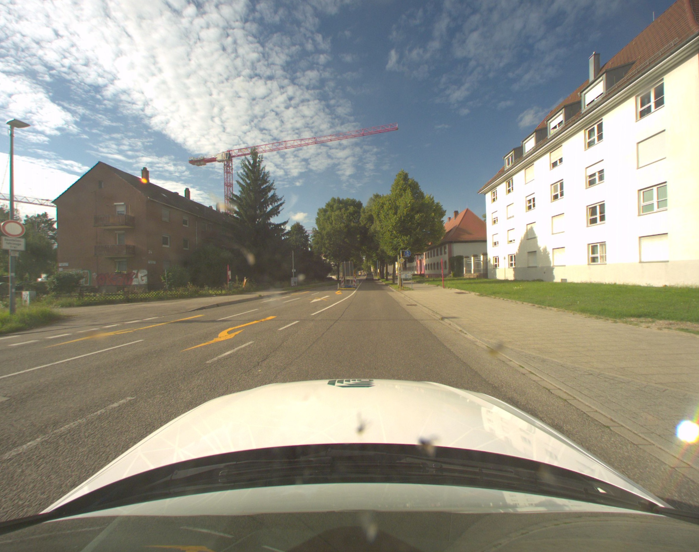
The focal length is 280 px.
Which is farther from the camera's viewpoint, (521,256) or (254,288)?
(521,256)

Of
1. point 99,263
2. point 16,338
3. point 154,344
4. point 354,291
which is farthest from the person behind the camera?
point 99,263

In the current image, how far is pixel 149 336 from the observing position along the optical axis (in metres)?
7.43

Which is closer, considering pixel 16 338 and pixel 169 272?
pixel 16 338

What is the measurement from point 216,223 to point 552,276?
40.6 meters

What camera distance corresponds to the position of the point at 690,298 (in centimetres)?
1032

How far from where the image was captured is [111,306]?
53.5ft

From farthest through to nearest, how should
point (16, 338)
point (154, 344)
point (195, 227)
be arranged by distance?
1. point (195, 227)
2. point (16, 338)
3. point (154, 344)

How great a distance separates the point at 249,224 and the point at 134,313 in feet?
80.2

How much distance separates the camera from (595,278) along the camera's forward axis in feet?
64.6

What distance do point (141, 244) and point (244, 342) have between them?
27.5 metres

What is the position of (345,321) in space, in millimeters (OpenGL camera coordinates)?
(-140, -1493, -9276)

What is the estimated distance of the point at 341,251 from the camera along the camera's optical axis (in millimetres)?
48591

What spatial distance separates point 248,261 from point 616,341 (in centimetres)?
3479

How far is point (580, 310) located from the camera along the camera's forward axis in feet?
29.7

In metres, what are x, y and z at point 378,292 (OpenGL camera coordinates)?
(2.47, -1.40, -23.87)

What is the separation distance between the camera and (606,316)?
8.11 meters

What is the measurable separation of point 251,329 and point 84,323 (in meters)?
7.39

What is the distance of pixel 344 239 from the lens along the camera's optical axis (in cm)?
5507

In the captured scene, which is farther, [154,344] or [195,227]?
[195,227]

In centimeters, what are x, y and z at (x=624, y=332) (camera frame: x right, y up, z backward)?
(635, -129, -655)

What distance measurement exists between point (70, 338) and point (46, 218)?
276ft

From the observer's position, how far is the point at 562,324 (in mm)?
7649
